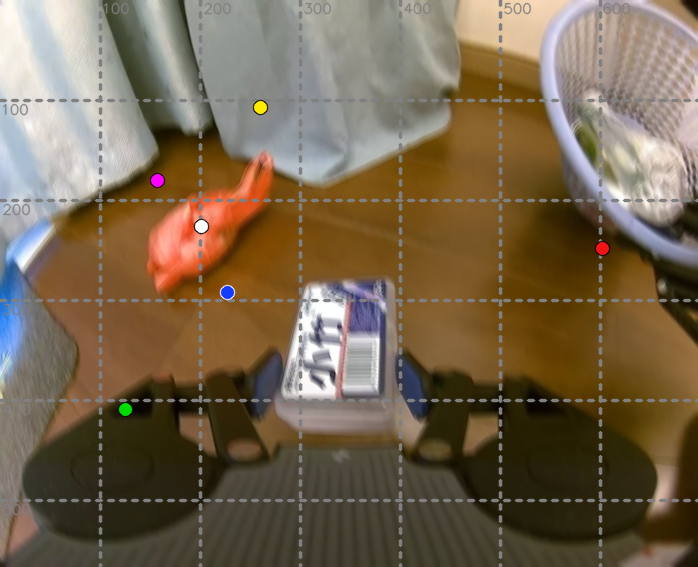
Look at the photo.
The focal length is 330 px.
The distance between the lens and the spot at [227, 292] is 28.9 centimeters.
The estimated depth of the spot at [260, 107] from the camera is 34.9 centimeters.
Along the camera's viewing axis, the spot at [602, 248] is 28.4 centimeters out.
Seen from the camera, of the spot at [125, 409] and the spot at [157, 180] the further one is the spot at [157, 180].
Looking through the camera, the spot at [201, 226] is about 27.4 centimeters away.
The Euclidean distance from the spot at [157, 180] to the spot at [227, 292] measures 26.4 centimeters.
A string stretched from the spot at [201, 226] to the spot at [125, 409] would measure 23.1 centimeters.
